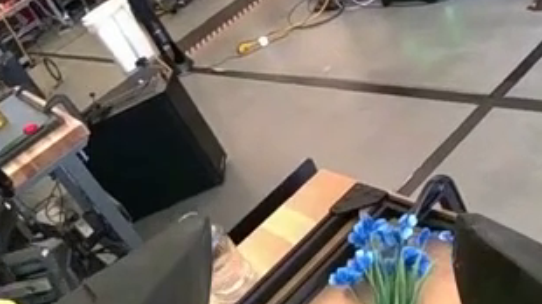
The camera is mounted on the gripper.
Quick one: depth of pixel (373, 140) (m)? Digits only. 2.55
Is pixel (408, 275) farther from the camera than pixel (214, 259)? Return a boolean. false
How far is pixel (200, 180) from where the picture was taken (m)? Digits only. 2.92
